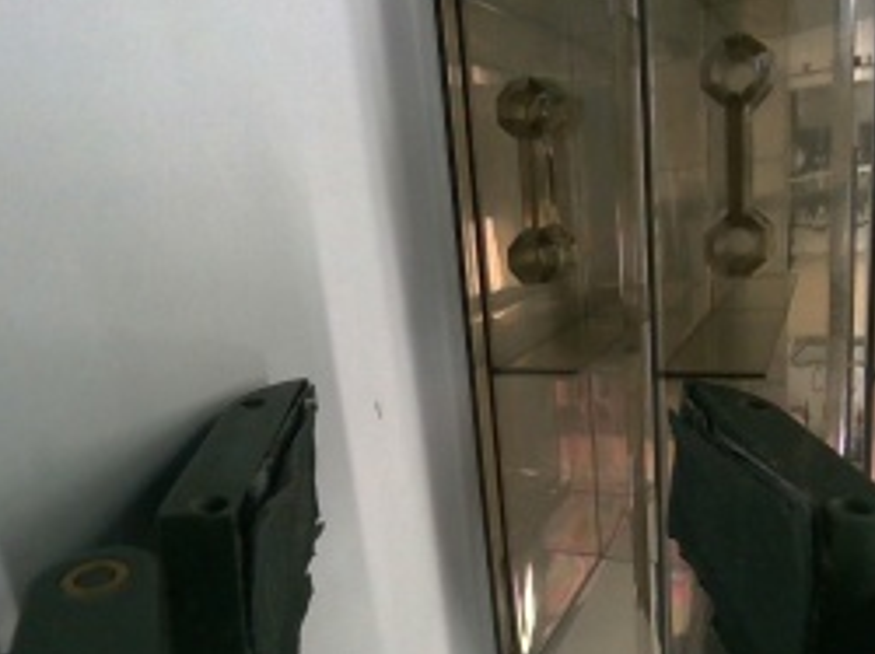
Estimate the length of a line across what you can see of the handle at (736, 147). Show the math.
Actual span ≈ 3.5 cm
Endpoints: (736, 36), (736, 274)
Apparent span = 274 - 36 = 238 px
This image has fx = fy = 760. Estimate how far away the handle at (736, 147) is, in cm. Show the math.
Depth = focal length × actual span / apparent span = 760 × 3.5 / 238 = 11.2 cm
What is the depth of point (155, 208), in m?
0.087
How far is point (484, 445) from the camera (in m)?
0.158
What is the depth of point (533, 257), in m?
0.140
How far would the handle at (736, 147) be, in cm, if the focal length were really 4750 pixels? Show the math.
Depth = focal length × actual span / apparent span = 4750 × 3.5 / 238 = 69.9 cm
